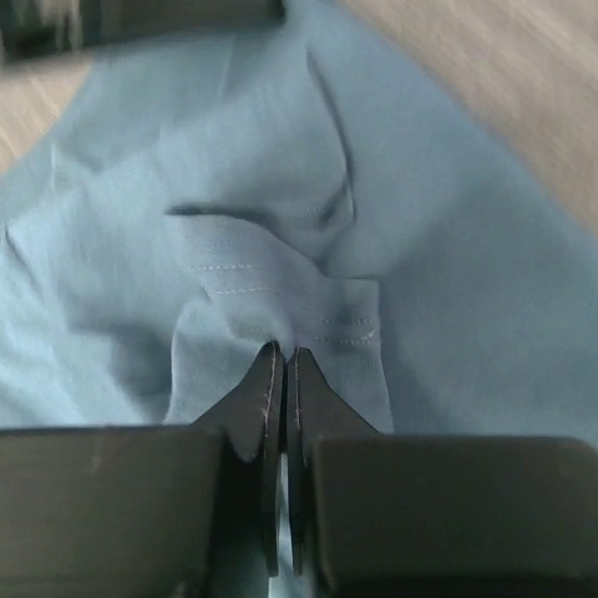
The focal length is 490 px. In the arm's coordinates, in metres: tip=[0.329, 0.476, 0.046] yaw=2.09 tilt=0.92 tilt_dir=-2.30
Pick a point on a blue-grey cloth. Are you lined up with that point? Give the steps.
Blue-grey cloth: at (237, 192)
Where the gripper would land if it went straight down: (306, 351)
Gap right in the picture ≈ -0.026 m
Gap up in the picture ≈ 0.055 m
Picture right, in the arm's axes = (cos(yaw), sin(yaw)) = (cos(2.09), sin(2.09)) = (-0.496, 0.868)
Picture up, in the arm's axes = (-sin(yaw), cos(yaw)) = (-0.868, -0.496)
Move = gap right · picture right + gap up · picture up = -0.026 · (-0.496, 0.868) + 0.055 · (-0.868, -0.496) = (-0.035, -0.050) m
Target = tip + move = (0.329, 0.476) + (-0.035, -0.050) = (0.294, 0.426) m
Length of the move = √((-0.035)² + (-0.050)²) = 0.061 m
Lined up (within 0.02 m)? 0.061 ≥ 0.02, so no
